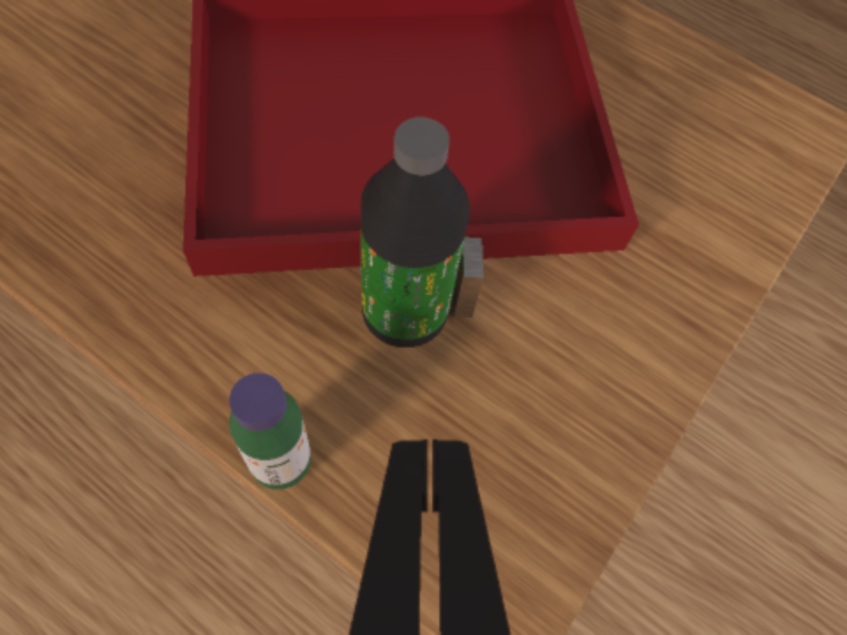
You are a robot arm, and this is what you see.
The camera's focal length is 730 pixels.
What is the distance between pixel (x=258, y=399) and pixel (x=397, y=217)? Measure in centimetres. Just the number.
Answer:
13
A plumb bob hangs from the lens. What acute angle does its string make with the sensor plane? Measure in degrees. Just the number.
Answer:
63
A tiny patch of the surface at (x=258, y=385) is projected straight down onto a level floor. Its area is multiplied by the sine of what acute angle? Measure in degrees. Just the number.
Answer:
90
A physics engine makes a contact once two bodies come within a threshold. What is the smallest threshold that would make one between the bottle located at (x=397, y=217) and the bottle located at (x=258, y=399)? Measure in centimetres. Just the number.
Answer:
9
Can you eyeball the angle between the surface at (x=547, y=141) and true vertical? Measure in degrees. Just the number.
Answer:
90
